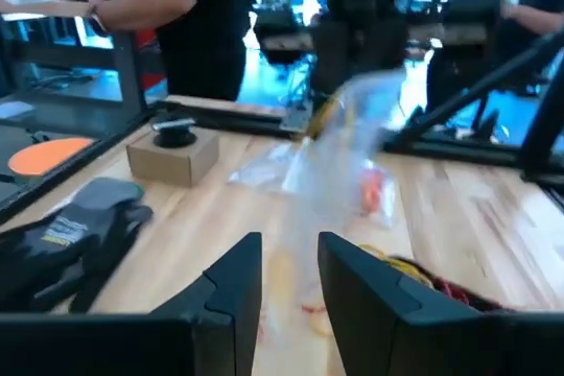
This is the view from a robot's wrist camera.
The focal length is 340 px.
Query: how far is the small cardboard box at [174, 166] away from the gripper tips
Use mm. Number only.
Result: 411
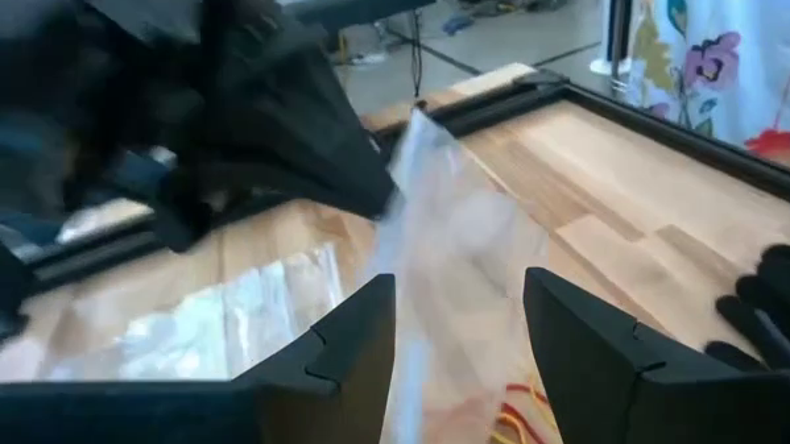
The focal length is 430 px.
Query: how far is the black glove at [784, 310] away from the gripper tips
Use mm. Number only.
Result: 279
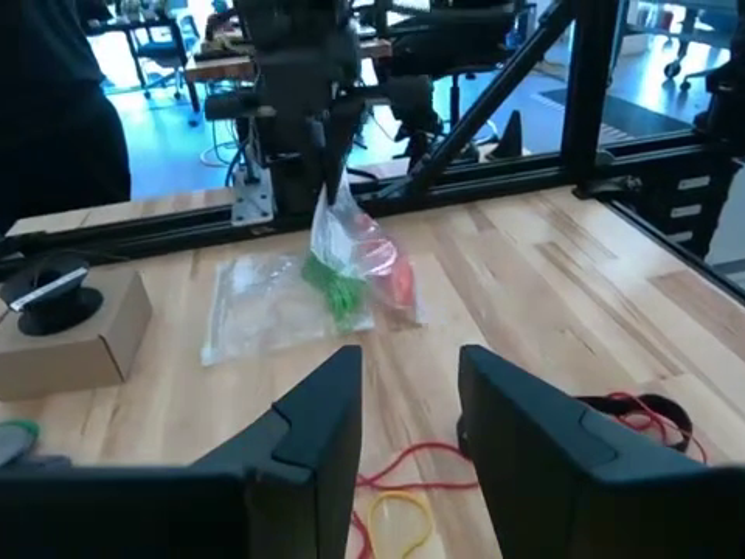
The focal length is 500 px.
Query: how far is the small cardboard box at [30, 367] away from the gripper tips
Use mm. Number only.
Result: 409
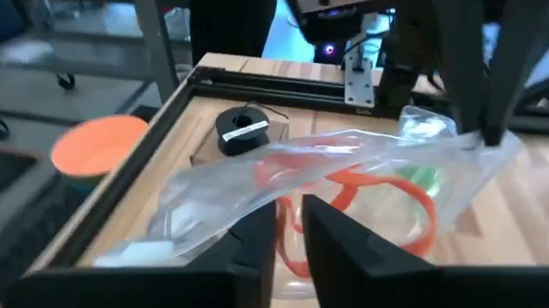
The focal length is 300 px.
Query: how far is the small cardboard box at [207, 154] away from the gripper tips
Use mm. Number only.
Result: 286
